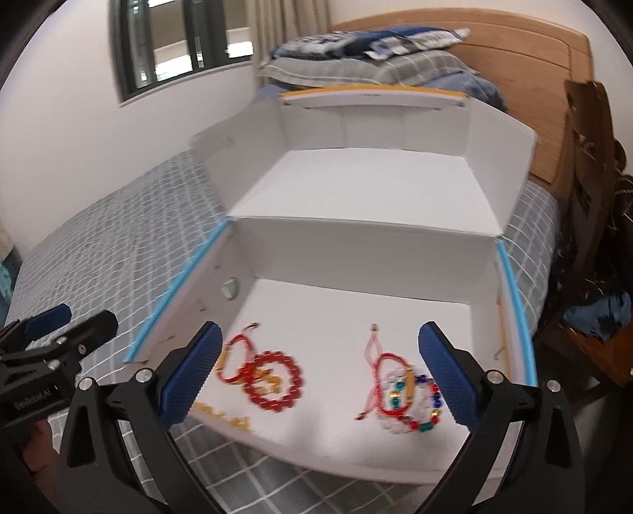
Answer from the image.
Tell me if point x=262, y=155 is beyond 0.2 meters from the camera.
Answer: Yes
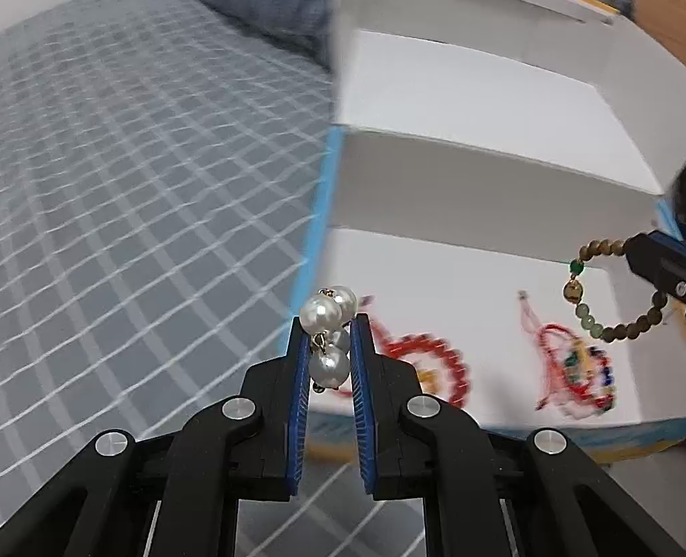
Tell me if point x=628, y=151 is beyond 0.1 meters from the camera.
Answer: Yes
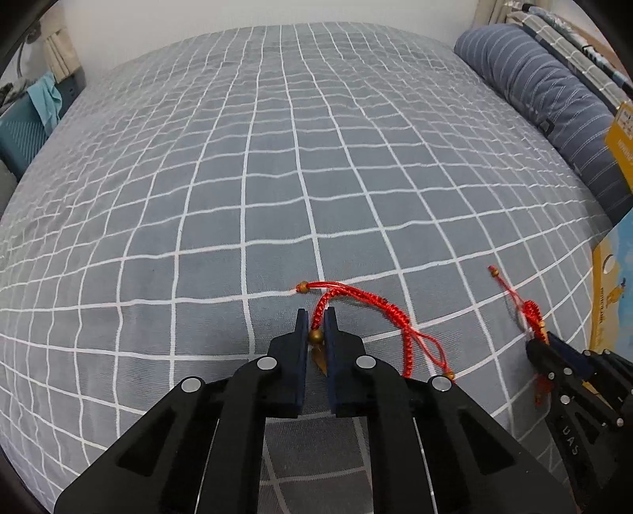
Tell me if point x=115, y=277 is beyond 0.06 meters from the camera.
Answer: Yes
